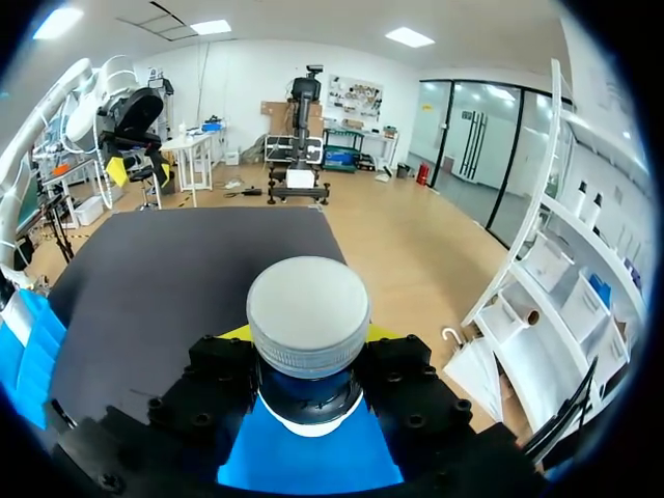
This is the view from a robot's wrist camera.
> Is the cap seen at (309,309) nearer the camera than the spot at pixel (473,241) is?
1. No
2. Yes
2.
> the camera and the spot at pixel (260,237) less than 330 millimetres apart?
1. No
2. Yes
1.
> Work out how far the spot at pixel (341,387) is from the camera's viewpoint.
1. 14 millimetres
2. 82 millimetres
3. 46 millimetres
4. 26 millimetres
2.
> does the spot at pixel (504,276) exceed 2000 millimetres in distance from the camera
1. Yes
2. No
2.
> How far is the spot at pixel (446,75) from where the picture was taken?
1. 5312 millimetres
2. 2673 millimetres
2.
> Now determine: the spot at pixel (308,209) or the spot at pixel (181,113), which is farther from the camera?
1. the spot at pixel (181,113)
2. the spot at pixel (308,209)
1.
